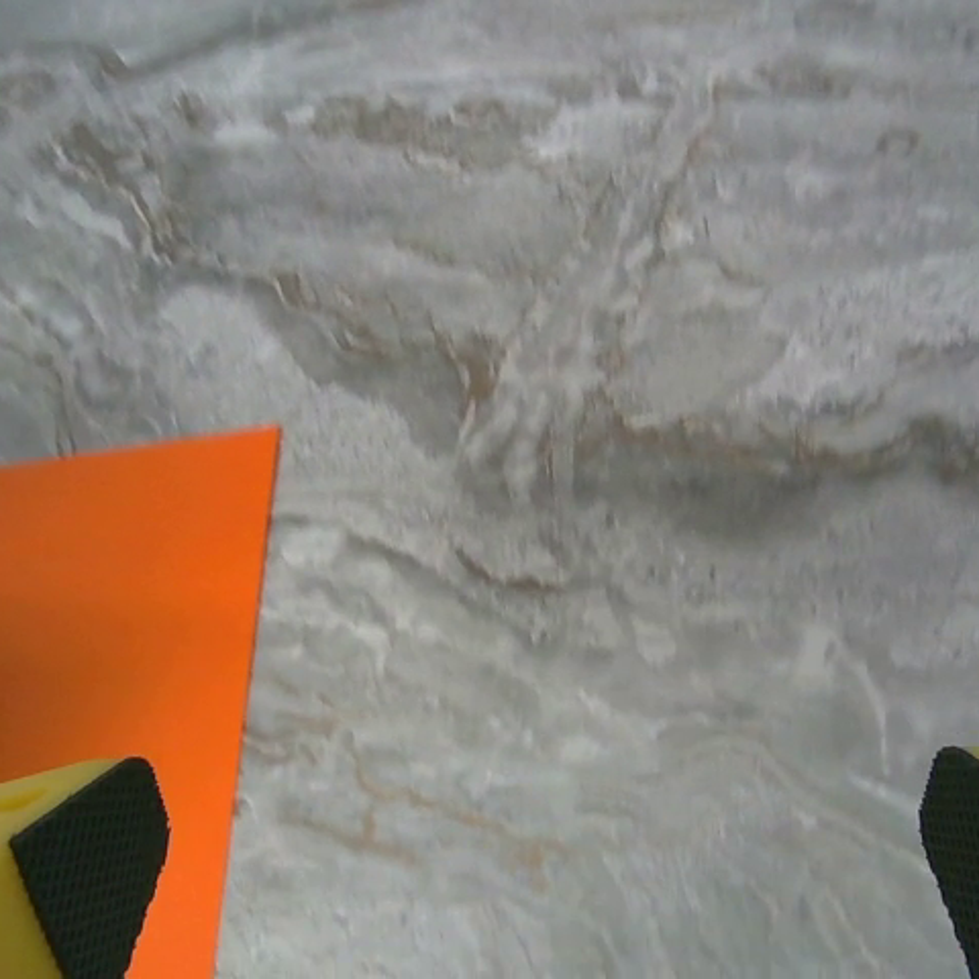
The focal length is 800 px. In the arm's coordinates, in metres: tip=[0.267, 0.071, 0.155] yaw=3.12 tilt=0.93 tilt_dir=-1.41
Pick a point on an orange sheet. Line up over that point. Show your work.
Orange sheet: pixel (68, 600)
Where the gripper would land: (667, 844)
Error right in the image ≈ -0.216 m
Error up in the image ≈ 0.088 m
Image right, in the arm's axes = (cos(yaw), sin(yaw)) = (cos(3.12), sin(3.12)) = (-1.000, 0.022)
Image up, in the arm's axes = (-sin(yaw), cos(yaw)) = (-0.022, -1.000)
Move = error right × image right + error up × image up = -0.216 × (-1.000, 0.022) + 0.088 × (-0.022, -1.000) = (0.214, -0.093) m
Target = tip + move = (0.267, 0.071) + (0.214, -0.093) = (0.481, -0.022) m
Length of the move = √(0.214² + (-0.093)²) = 0.233 m
Lined up to begin with (within 0.02 m)? 0.233 ≥ 0.02, so no
